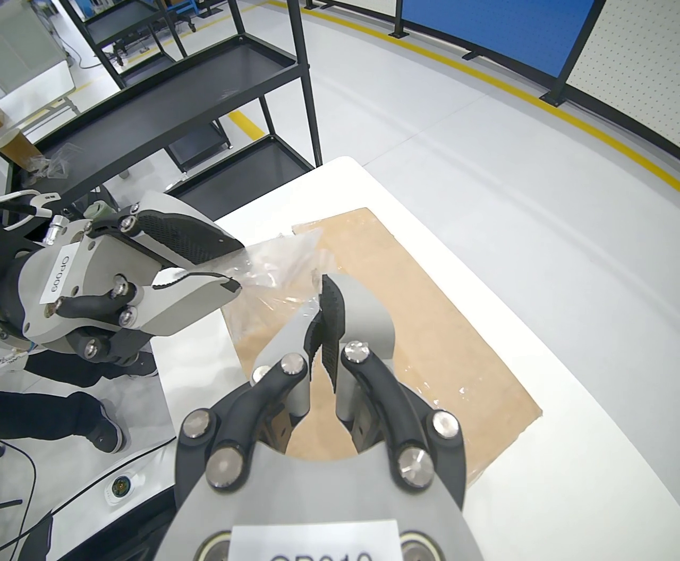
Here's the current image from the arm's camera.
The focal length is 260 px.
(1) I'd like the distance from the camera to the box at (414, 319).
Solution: About 0.288 metres.
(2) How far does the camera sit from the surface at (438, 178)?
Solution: It's roughly 1.349 metres from the lens.
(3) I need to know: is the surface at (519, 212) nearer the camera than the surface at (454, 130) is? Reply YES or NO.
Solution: YES
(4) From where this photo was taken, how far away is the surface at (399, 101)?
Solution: I'd estimate 1.667 metres.
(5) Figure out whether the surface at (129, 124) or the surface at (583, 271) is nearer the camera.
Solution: The surface at (129, 124) sits closer.
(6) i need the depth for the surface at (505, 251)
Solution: Maybe 1.138 metres.
